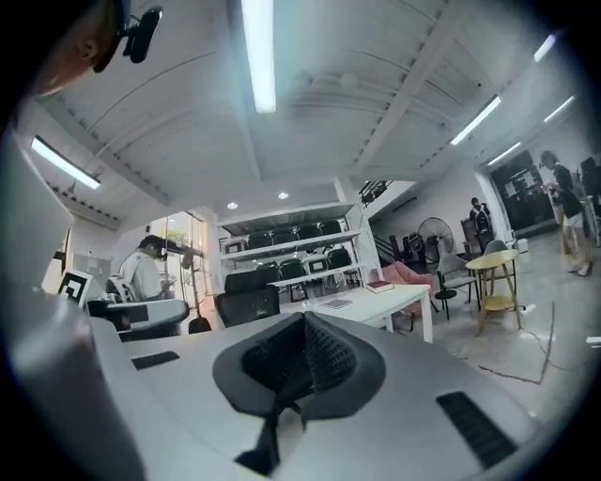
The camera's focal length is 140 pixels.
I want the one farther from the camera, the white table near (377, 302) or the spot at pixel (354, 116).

the spot at pixel (354, 116)

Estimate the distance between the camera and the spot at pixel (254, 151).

1.83 m

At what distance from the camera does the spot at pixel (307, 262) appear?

1.92 m

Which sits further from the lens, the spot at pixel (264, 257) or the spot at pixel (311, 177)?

the spot at pixel (311, 177)

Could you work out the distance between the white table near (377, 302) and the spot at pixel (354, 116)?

2.51 m

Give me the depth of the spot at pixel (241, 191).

2.61 m

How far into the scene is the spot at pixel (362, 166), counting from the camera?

2.70 m

